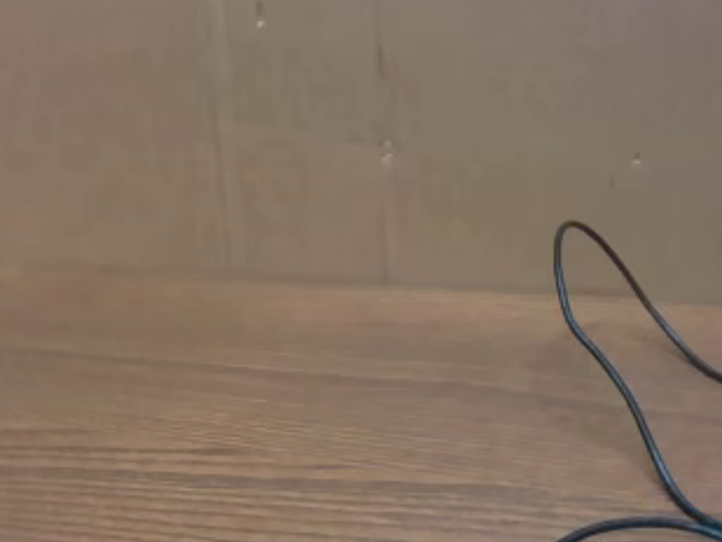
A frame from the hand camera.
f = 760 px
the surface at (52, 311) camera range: 647 mm
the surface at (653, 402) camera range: 467 mm
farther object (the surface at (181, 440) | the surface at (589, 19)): the surface at (589, 19)
